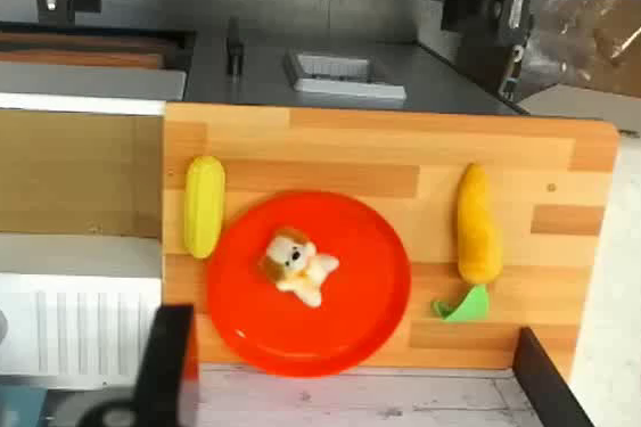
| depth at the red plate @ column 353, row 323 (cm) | 73.5 |
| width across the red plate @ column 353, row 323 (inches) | 6.9 |
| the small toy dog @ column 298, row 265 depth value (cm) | 68.7 |
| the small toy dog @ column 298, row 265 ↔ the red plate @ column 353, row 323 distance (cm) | 8.6 |
